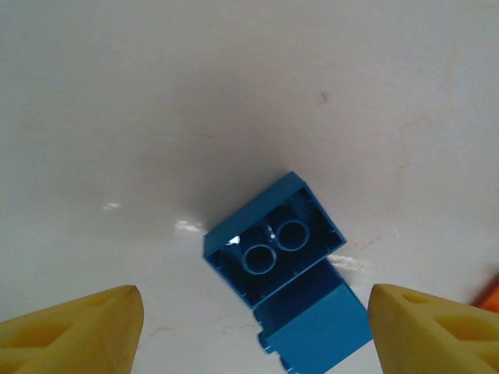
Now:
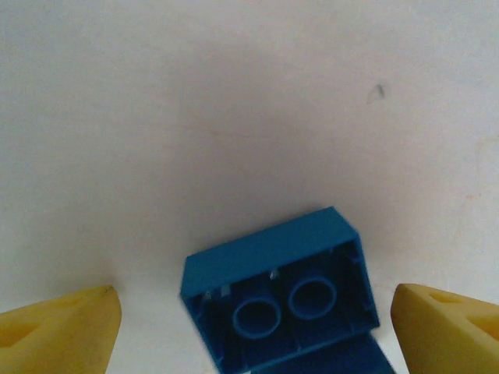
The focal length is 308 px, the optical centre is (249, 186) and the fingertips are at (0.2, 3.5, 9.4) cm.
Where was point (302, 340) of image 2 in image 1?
[297, 266]
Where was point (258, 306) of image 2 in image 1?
[258, 251]
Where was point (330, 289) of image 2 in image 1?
[302, 226]
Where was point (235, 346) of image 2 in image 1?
[252, 283]
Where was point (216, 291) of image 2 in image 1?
[226, 249]
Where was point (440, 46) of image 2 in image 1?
[362, 63]
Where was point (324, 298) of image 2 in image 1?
[301, 233]
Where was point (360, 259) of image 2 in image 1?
[314, 200]
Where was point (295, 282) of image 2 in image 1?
[277, 227]
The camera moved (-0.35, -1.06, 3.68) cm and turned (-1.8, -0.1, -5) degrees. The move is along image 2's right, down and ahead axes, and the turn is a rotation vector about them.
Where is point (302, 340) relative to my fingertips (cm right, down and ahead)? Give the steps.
Match in image 1: (297, 266)
Lens distortion: small
With the camera's turn undone = (297, 266) rotated by (1.8, 0.1, 5) degrees = (290, 260)
Shift in y = 260 - 340 = -80 px
Pixels from centre = 260 - 186 = 74 px
Depth = (focal length × move down - pixels from centre × move ahead) / shift = (308 × (-1.06) - 74 × 3.68) / (-80) = (-326.48 - 272.32) / (-80) = -598.8 / (-80) = 7.5 cm
Right of the camera = (x - centre x) × depth / focal length = (302 - 249) × 7.5 / 308 = 1.3 cm
Down from the camera = (y - centre y) × depth / focal length = (340 - 186) × 7.5 / 308 = 3.8 cm
From the fingertips = (right, down, depth) - fingertips = (1.3, 3.8, 7.5) - (0.2, 3.5, 9.4) = (1.1, 0.3, -1.9) cm
Between the fingers? yes
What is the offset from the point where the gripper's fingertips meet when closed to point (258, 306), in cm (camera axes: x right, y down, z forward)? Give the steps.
Match in image 1: (258, 251)
Lens distortion: small
With the camera's turn undone = (258, 251) rotated by (1.8, 0.1, 5) degrees = (253, 242)
Shift in y = 242 - 306 = -64 px
Pixels from centre = 242 - 186 = 56 px
Depth = (focal length × move down - pixels from centre × move ahead) / shift = (308 × (-1.06) - 56 × 3.68) / (-64) = (-326.48 - 206.08) / (-64) = -532.56 / (-64) = 8.3 cm
Right of the camera = (x - centre x) × depth / focal length = (258 - 249) × 8.3 / 308 = 0.2 cm
Down from the camera = (y - centre y) × depth / focal length = (306 - 186) × 8.3 / 308 = 3.2 cm
From the fingertips = (right, down, depth) - fingertips = (0.2, 3.2, 8.3) - (0.2, 3.5, 9.4) = (0.0, -0.3, -1.1) cm
Between the fingers? yes
